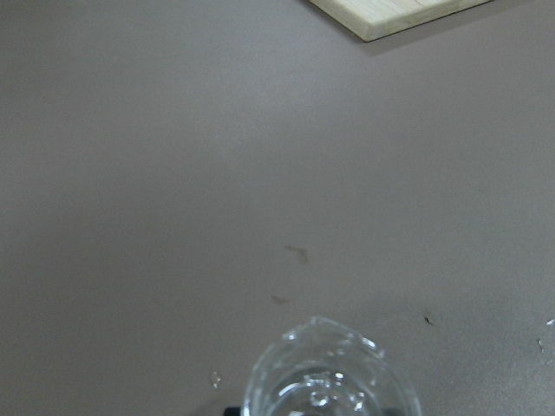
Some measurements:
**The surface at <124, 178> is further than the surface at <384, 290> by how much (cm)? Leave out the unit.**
4.5

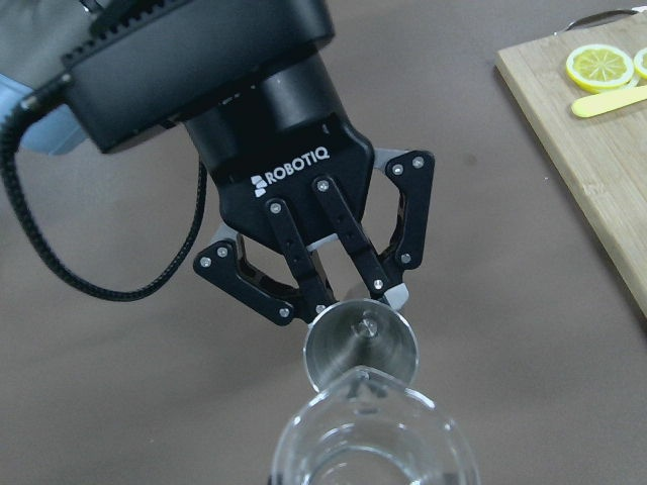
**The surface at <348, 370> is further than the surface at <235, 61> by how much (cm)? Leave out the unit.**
7.3

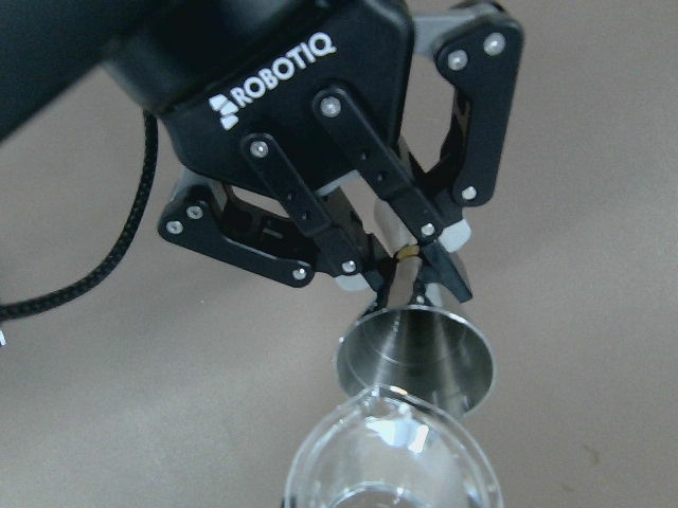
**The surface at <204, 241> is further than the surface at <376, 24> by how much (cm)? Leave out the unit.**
4.3

